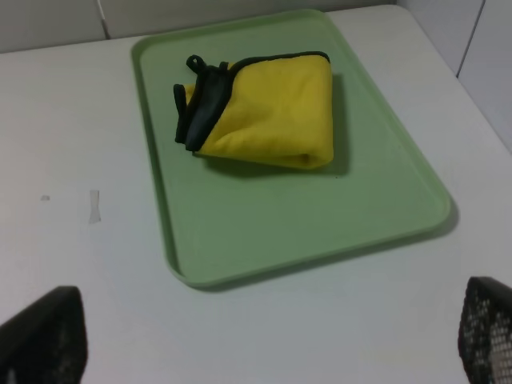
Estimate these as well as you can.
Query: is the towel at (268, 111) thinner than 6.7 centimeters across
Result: No
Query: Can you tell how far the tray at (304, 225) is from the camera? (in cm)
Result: About 45.9 centimeters
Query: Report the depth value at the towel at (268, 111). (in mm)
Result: About 503 millimeters
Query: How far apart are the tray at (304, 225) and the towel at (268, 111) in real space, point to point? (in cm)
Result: About 12.7 centimeters
